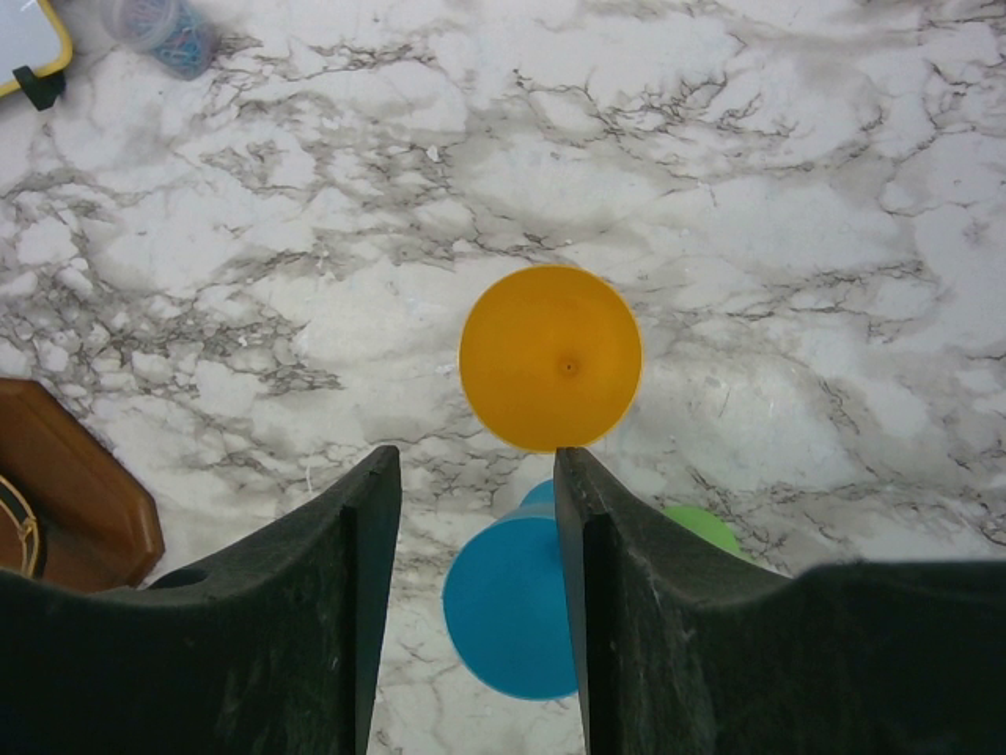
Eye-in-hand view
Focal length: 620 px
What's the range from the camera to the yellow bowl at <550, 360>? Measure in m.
0.276 m

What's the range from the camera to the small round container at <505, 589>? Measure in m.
0.274 m

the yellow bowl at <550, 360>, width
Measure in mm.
80 mm

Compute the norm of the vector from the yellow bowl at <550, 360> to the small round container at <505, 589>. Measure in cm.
10.3 cm

